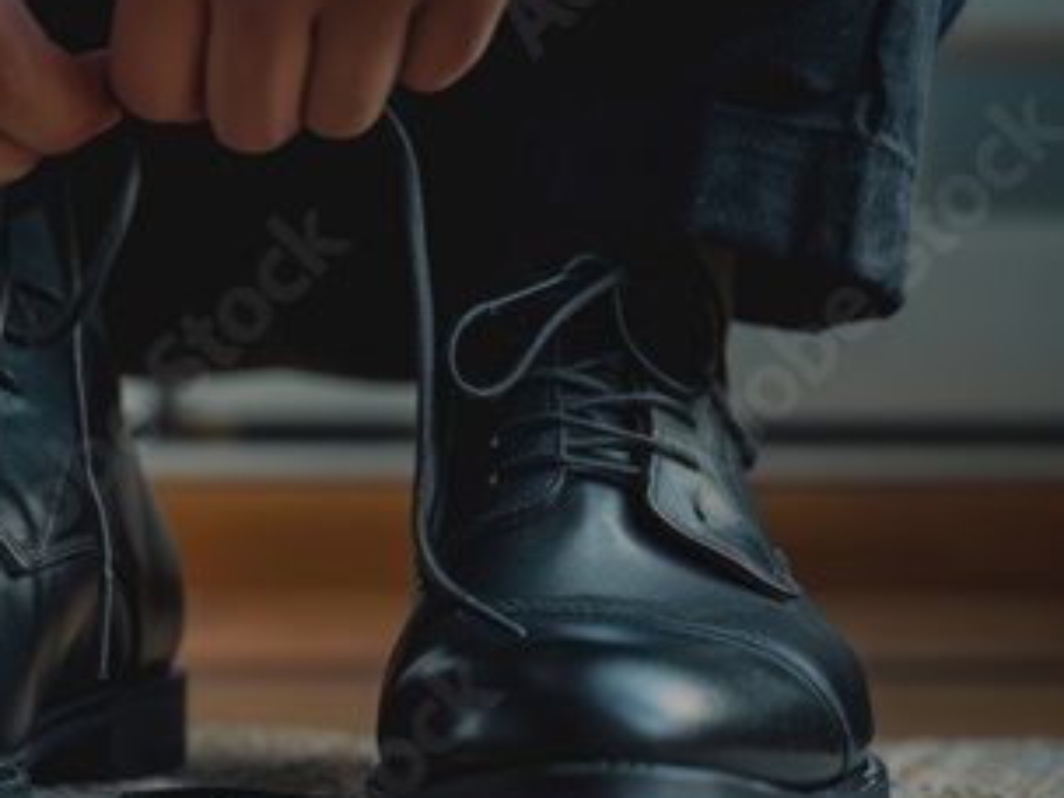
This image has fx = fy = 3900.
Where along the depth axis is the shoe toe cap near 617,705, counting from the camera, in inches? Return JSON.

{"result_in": 33}

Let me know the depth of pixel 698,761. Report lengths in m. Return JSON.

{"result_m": 0.84}

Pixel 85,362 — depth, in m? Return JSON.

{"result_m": 1.00}

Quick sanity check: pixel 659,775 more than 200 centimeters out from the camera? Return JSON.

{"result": false}

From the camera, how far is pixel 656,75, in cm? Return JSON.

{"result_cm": 95}

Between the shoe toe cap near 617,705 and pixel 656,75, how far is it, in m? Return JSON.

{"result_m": 0.18}

